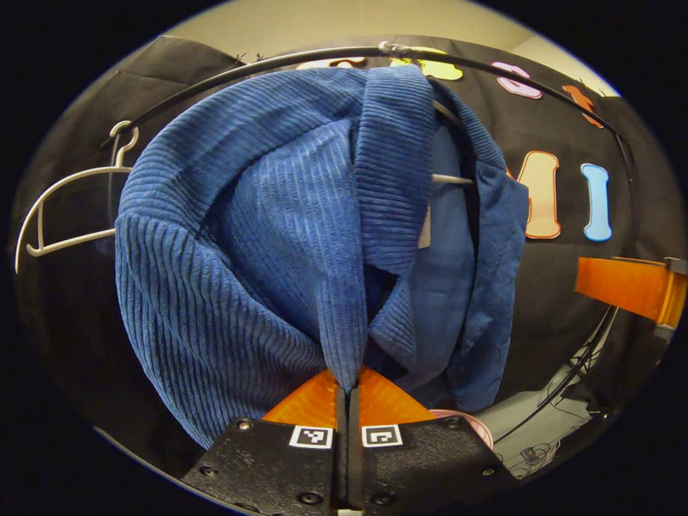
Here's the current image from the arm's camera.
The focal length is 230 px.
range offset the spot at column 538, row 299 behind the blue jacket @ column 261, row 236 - 37.7 cm
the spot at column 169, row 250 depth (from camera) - 7.8 cm
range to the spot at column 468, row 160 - 17.0 cm
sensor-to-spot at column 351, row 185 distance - 9.7 cm
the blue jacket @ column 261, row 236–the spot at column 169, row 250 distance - 4.5 cm
